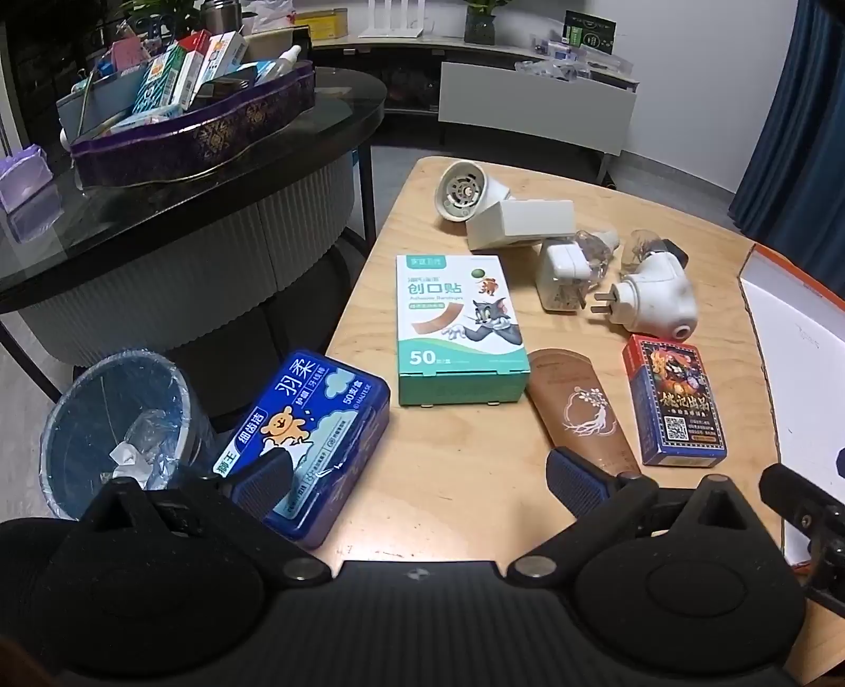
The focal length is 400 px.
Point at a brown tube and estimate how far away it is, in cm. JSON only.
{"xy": [570, 401], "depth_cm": 20.6}
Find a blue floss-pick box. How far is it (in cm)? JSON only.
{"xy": [324, 411], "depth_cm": 18.2}
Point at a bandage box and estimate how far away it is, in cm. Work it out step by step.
Location: (459, 346)
Opposite edges: (397, 330), (519, 329)
Size in pixels = √((519 - 397)² + (330 - 329)²) = 122 px
Real size ≈ 6.9 cm
Depth = focal length · real size / size in pixels = 400 · 6.9 / 122 = 22.6 cm
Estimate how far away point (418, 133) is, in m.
1.45
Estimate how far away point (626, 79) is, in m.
0.93
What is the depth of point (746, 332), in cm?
28.2
